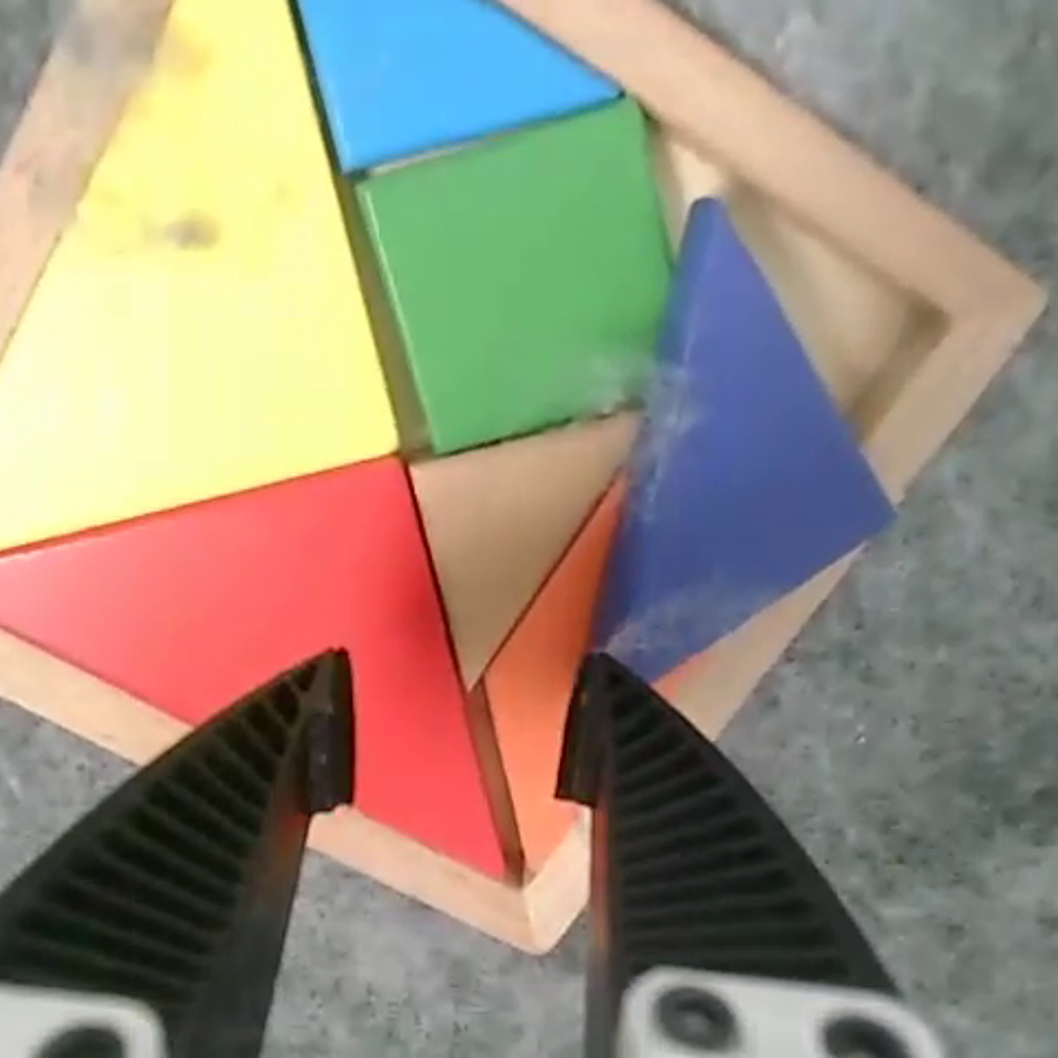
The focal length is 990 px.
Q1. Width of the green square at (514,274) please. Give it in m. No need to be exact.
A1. 0.03

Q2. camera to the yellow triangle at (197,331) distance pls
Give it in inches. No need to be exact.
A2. 5

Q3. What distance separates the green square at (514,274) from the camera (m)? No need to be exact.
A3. 0.12

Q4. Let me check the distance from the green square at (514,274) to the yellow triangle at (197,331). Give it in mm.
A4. 40

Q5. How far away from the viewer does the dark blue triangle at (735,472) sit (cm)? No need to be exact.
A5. 13

